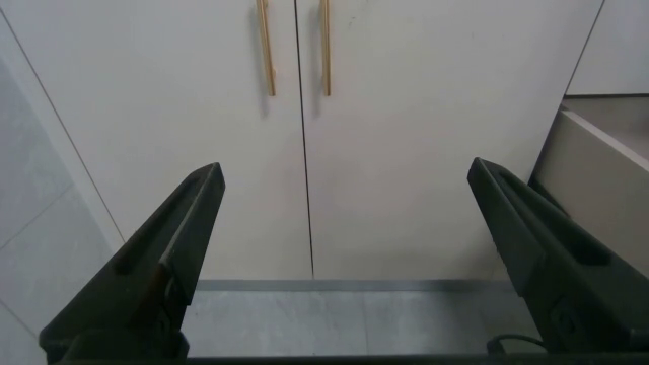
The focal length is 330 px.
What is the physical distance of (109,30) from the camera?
445mm

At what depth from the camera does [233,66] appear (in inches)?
18.82

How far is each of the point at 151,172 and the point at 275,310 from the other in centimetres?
45.9

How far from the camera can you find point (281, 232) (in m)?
0.685

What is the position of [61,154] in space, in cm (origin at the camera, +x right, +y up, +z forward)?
(-44.2, 5.5, 55.5)

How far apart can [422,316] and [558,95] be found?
571 millimetres

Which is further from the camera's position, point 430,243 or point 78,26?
point 430,243

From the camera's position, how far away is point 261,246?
71.1 centimetres

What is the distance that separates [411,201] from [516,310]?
1.533ft

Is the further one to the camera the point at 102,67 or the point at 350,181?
the point at 350,181

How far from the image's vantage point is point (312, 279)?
0.779m

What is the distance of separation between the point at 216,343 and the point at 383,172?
0.562 m

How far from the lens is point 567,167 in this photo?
1.742 feet

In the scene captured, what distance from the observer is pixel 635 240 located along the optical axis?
42.5cm

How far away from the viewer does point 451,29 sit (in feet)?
1.479

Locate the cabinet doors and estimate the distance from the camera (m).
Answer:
(406, 152), 0.570 m

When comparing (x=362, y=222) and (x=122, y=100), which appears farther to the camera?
(x=362, y=222)

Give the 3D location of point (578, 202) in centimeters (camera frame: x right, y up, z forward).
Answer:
(40.4, -2.4, 51.5)
